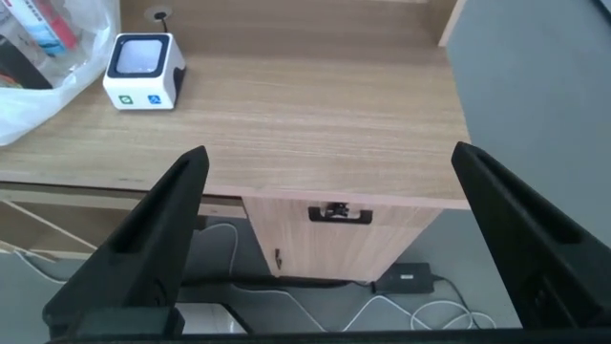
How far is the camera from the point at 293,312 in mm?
1005

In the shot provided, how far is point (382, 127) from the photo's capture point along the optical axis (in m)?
0.50

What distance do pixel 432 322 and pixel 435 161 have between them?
791 millimetres

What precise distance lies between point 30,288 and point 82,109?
908 millimetres

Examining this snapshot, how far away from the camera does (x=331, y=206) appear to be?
1.654ft

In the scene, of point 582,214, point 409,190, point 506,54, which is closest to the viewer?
point 409,190

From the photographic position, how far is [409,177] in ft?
1.50

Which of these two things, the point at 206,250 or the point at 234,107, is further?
the point at 206,250

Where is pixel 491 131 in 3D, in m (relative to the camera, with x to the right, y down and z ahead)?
(0.836, -0.178, 1.418)

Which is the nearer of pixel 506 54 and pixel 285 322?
pixel 285 322

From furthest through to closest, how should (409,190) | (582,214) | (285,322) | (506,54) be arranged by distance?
1. (506,54)
2. (582,214)
3. (285,322)
4. (409,190)

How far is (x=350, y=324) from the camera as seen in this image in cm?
101.2

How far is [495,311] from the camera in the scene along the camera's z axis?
104.7 cm

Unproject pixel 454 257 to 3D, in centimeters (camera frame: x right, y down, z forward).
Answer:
(54.0, 31.6, 114.0)

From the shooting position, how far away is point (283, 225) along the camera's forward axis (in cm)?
64.0

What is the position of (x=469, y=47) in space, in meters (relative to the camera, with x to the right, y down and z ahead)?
(0.883, -0.671, 1.701)

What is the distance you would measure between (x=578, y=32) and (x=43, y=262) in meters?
2.79

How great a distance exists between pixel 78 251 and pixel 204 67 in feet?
2.95

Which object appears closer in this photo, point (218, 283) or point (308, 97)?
point (308, 97)

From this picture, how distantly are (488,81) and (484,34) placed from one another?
0.38 meters

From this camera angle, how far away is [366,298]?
3.446ft

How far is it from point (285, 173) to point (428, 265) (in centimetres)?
83.9

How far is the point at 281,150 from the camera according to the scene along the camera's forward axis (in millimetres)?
471
